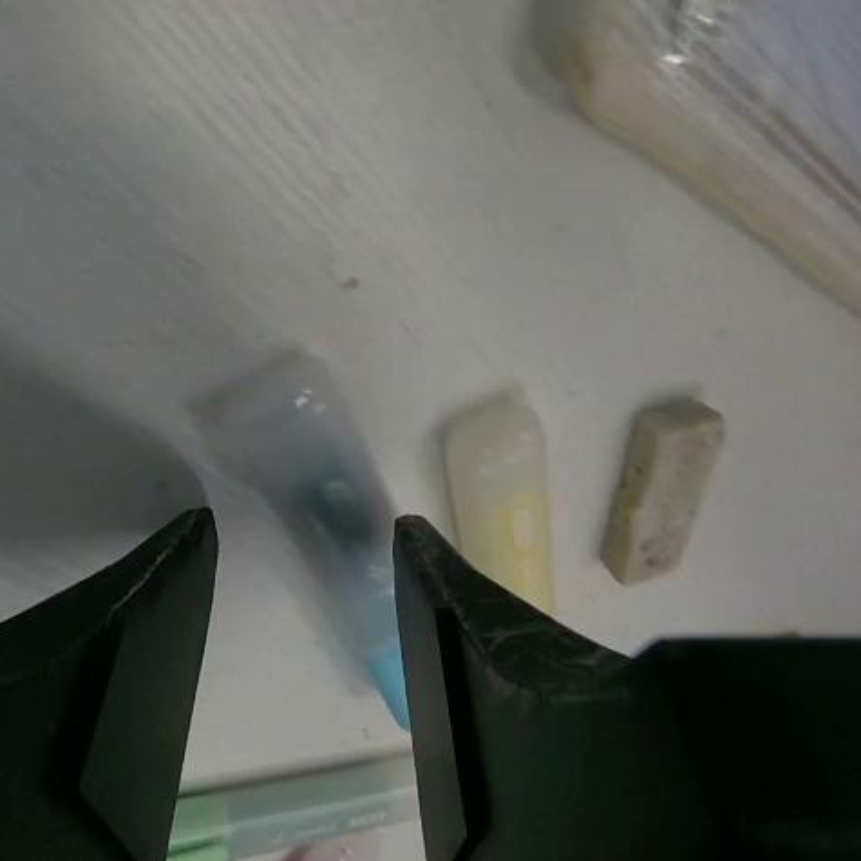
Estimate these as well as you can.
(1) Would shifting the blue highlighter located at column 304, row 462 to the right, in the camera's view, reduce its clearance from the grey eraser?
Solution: Yes
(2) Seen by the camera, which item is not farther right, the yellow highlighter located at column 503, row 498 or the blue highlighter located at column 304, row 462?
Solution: The blue highlighter
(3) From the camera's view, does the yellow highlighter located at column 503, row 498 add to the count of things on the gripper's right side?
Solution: Yes
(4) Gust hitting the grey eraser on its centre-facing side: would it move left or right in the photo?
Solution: Right
